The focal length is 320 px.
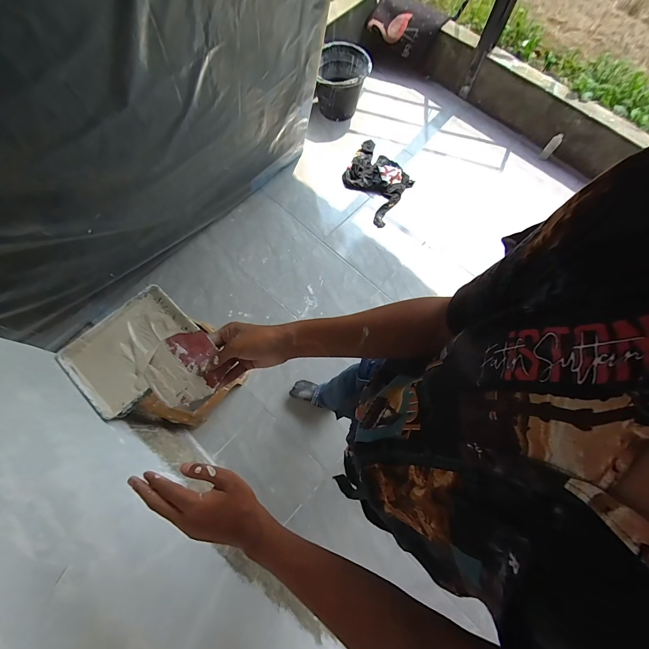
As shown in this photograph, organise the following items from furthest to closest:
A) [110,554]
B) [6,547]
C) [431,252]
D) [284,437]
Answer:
1. [431,252]
2. [284,437]
3. [110,554]
4. [6,547]

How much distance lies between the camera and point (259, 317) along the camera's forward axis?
149.9 cm

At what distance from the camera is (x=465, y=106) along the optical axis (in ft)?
5.989

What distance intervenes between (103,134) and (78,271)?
55.2 cm

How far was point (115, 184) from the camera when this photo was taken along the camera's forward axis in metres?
1.002

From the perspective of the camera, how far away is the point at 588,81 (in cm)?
160.3

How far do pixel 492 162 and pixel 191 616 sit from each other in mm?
2205

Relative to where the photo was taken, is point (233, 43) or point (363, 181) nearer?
point (233, 43)

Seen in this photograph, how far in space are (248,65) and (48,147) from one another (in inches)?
26.35

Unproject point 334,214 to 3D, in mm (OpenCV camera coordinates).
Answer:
(51, -584, 1683)

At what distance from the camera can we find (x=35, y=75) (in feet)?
2.145

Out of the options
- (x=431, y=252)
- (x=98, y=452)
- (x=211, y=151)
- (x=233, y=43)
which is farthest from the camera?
(x=431, y=252)

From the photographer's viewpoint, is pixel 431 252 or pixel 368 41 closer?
pixel 431 252

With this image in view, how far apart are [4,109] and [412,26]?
1.955 metres

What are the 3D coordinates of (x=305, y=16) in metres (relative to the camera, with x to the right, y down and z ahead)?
(-0.065, -1.024, 1.059)

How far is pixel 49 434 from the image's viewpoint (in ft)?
2.193

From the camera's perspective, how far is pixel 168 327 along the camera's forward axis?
1.004 metres

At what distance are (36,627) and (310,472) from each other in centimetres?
103.2

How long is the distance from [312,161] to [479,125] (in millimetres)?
976

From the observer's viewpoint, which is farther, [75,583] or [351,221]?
[351,221]

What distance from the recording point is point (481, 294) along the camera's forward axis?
0.315 m

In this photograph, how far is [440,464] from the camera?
31.3 centimetres

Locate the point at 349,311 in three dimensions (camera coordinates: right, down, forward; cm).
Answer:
(12.1, -6.1, 155.5)
